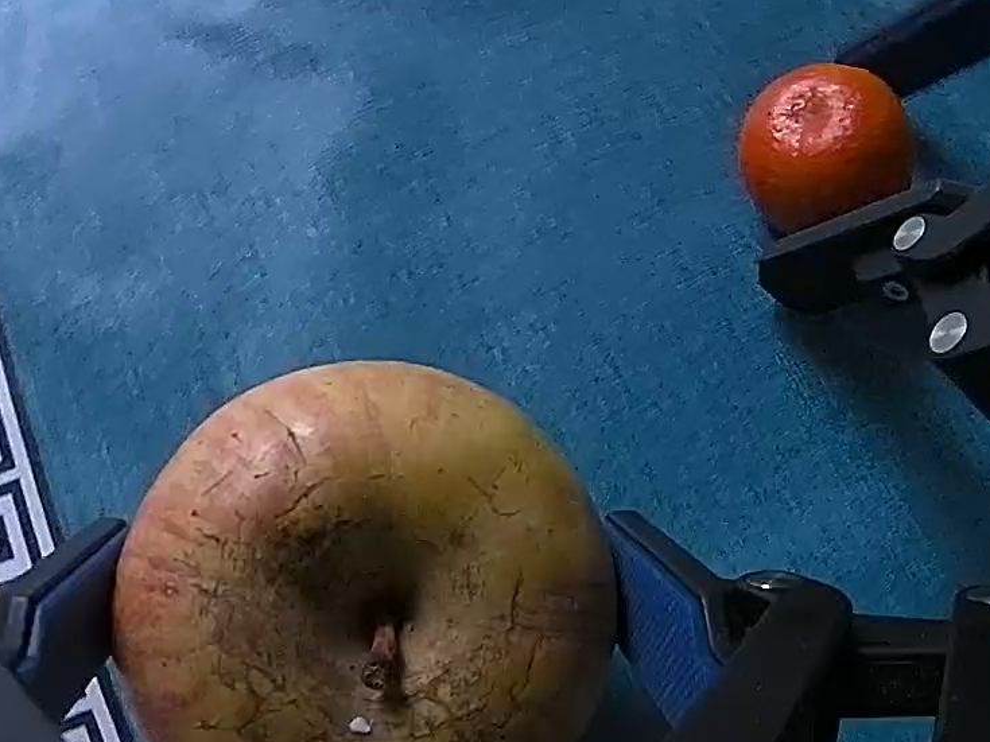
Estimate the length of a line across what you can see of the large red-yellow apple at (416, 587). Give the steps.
Real size ≈ 6.4 cm
Endpoints: (116, 587), (613, 587)
Size in the image = 613 - 116 = 497 px
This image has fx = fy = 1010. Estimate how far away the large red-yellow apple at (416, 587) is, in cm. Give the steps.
Distance = focal length × real size / size in the image = 1010 × 6.4 / 497 = 13.0 cm
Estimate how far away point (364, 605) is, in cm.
12.1
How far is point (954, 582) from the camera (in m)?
0.17
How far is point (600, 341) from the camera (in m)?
0.20
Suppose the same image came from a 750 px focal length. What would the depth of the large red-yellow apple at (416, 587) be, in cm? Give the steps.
Distance = focal length × real size / size in the image = 750 × 6.4 / 497 = 9.7 cm
